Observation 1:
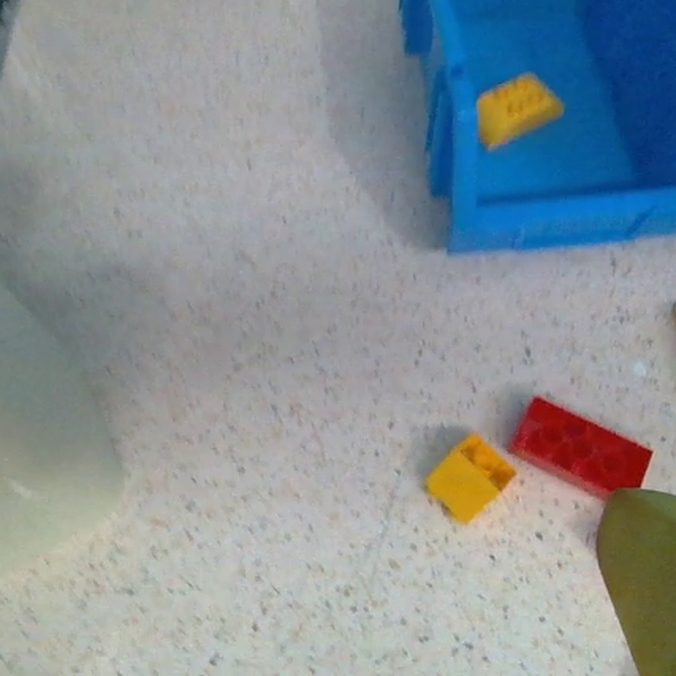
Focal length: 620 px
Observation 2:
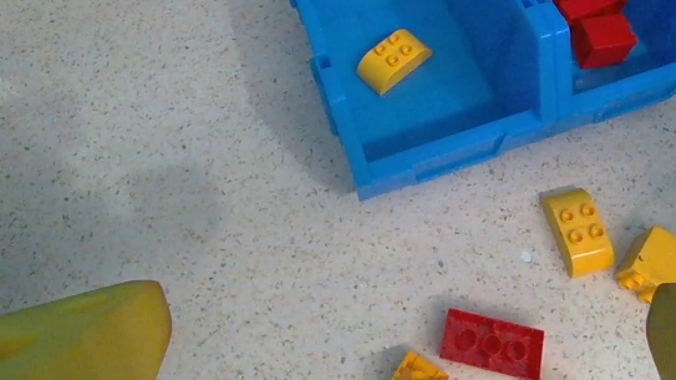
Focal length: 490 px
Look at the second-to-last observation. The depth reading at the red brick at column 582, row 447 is 33 centimetres.
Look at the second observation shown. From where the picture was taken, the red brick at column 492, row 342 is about 32 centimetres away.
